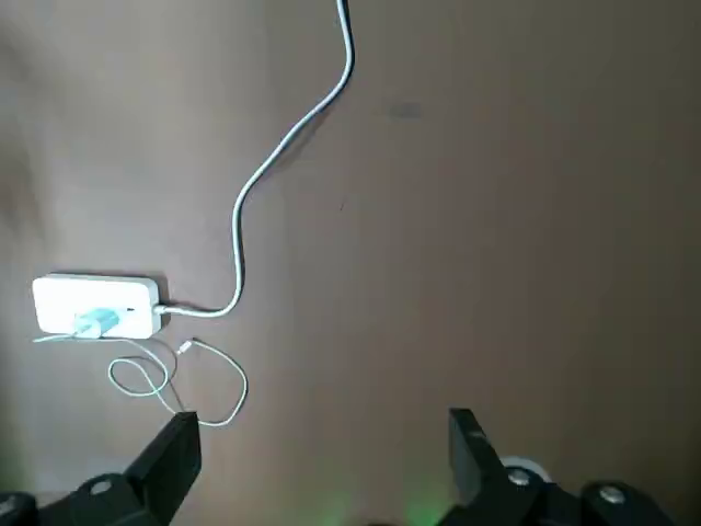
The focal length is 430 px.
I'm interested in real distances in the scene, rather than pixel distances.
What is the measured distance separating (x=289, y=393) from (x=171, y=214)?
330 mm

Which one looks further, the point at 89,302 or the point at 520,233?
the point at 89,302

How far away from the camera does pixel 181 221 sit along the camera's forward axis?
61.8cm

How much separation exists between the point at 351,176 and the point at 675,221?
0.442 m

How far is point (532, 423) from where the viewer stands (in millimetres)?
657

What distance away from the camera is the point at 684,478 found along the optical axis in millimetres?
660

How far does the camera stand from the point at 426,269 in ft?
2.000

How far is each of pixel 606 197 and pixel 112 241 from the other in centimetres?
70.8

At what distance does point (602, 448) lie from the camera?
658 millimetres

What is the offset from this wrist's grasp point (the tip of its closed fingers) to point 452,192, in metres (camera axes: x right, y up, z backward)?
(0.147, 0.154, -0.425)

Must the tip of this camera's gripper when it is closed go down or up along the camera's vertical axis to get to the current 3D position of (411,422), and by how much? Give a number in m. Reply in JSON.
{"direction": "down", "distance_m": 0.196}

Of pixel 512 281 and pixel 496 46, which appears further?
pixel 512 281

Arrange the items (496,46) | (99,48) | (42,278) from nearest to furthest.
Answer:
(496,46) < (99,48) < (42,278)

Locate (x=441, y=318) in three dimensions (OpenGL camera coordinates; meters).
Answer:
(0.133, -0.079, -0.626)

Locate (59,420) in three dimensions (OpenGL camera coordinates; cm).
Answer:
(-50.1, -26.6, -72.1)

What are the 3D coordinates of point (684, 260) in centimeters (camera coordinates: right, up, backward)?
(45.7, 0.6, -57.9)

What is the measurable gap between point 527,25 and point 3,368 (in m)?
0.946

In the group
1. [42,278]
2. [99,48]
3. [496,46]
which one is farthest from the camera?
[42,278]

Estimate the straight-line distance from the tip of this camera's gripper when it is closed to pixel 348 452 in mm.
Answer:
595

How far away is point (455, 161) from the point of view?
570 millimetres

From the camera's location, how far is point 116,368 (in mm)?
688

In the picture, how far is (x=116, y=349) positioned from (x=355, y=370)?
38.6 centimetres

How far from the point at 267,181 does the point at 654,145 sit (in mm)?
514

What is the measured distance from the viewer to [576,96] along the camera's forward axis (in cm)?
53.9

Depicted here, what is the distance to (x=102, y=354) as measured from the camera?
2.243ft

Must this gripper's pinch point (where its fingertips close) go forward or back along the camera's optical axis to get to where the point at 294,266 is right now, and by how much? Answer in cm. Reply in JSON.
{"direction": "forward", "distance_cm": 46.8}

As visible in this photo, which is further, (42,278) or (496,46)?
(42,278)
